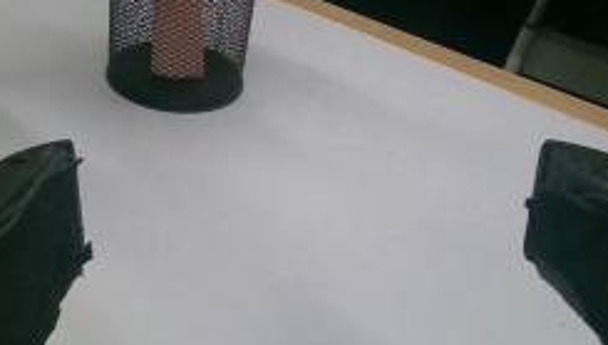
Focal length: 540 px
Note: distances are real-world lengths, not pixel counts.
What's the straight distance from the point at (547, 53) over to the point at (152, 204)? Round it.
67 in
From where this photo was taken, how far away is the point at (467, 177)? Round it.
12 in
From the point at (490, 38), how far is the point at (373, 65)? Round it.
57 in
